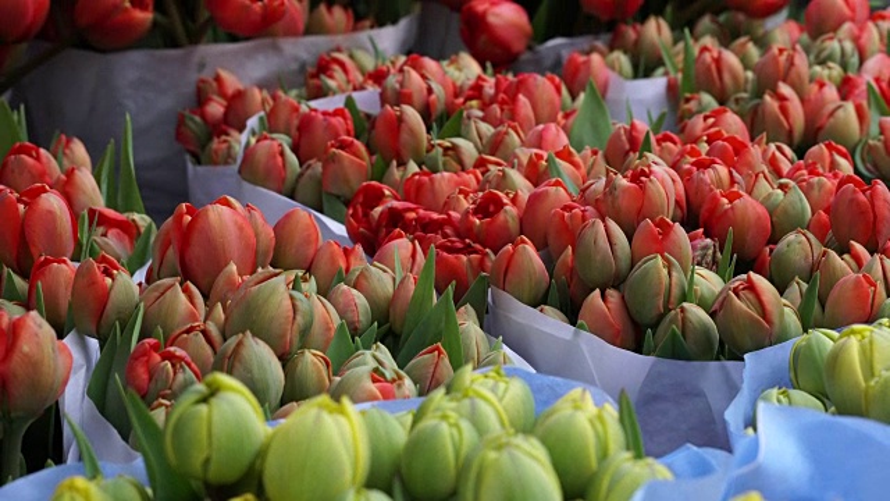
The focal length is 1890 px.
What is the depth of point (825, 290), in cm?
104.7
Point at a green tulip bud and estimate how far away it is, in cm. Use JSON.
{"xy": [214, 430], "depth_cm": 75.5}
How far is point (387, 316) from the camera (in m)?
1.05
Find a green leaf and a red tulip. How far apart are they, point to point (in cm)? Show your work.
Green leaf: at (420, 297), depth ≈ 102.6 cm
Red tulip: at (737, 220), depth ≈ 110.2 cm
Gap across the image ≈ 18.8 cm
Depth gap = 110.2 − 102.6 = 7.6 cm
Distance = √(gap across the image² + depth gap²) = √(18.8² + 7.6²) = 20.3 cm
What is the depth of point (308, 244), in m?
1.09
